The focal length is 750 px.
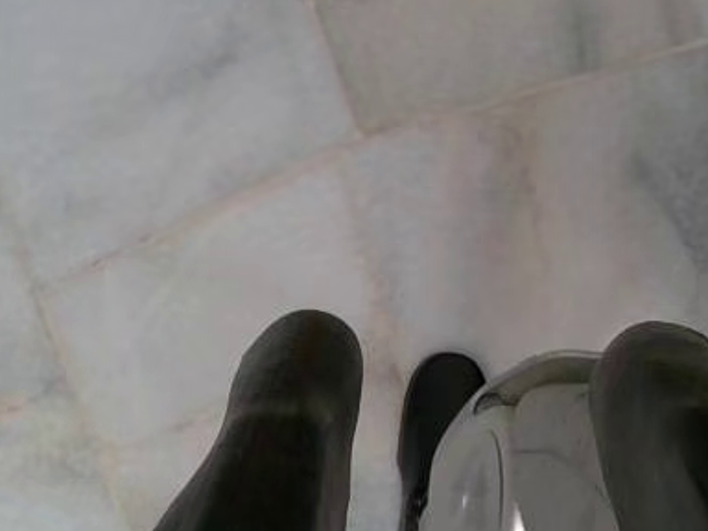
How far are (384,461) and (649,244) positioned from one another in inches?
11.41

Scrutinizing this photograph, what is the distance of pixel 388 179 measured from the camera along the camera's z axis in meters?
0.63

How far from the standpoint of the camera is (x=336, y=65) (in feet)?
2.11

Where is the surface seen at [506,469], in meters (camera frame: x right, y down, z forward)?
(0.056, 0.076, 0.271)

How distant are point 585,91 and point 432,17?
14.3 centimetres

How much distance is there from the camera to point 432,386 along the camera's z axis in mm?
602

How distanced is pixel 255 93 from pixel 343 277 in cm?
16.8

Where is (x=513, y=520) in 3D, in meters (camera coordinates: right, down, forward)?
(0.056, 0.090, 0.256)

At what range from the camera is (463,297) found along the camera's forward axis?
62.2cm

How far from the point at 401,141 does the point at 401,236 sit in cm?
8.0

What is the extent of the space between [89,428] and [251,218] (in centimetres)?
21.6

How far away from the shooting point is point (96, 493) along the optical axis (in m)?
0.62

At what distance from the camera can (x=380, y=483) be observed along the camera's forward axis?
1.998 ft

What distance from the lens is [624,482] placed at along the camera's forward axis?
85 millimetres

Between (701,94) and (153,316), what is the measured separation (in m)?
0.50

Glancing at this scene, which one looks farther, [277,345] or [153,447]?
[153,447]

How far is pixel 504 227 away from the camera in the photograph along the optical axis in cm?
62.7

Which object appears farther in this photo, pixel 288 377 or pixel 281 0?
pixel 281 0

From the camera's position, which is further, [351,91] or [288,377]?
[351,91]

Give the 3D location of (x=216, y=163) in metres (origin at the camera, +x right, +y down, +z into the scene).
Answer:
(-0.112, -0.082, 0.638)

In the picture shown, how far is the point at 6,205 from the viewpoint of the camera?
64.1 centimetres
